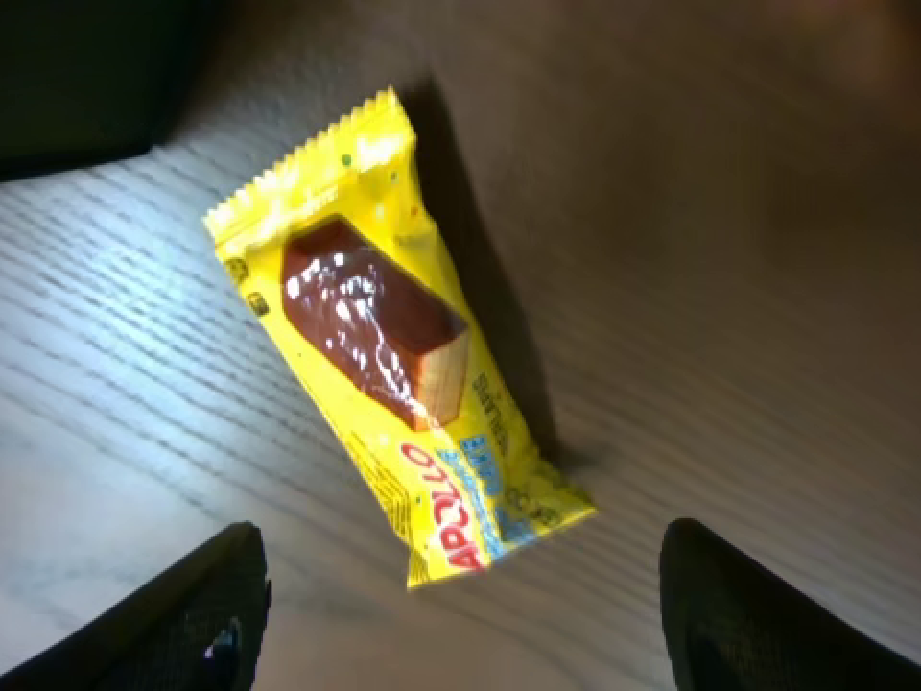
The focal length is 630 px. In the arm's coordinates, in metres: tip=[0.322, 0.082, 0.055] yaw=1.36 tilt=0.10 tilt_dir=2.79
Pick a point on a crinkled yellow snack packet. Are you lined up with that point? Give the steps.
Crinkled yellow snack packet: pixel (334, 258)
Spot straight below the gripper: (452, 432)
Error right in the picture ≈ -0.024 m
Error up in the picture ≈ 0.038 m
Picture right, in the arm's axes = (cos(yaw), sin(yaw)) = (cos(1.36), sin(1.36)) = (0.209, 0.978)
Picture up, in the arm's axes = (-sin(yaw), cos(yaw)) = (-0.978, 0.209)
Move = error right × picture right + error up × picture up = -0.024 × (0.209, 0.978) + 0.038 × (-0.978, 0.209) = (-0.042, -0.016) m
Goal = tip + move = (0.322, 0.082) + (-0.042, -0.016) = (0.280, 0.066) m
Length of the move = √((-0.042)² + (-0.016)²) = 0.045 m
Lined up (within 0.02 m)? 0.045 ≥ 0.02, so no
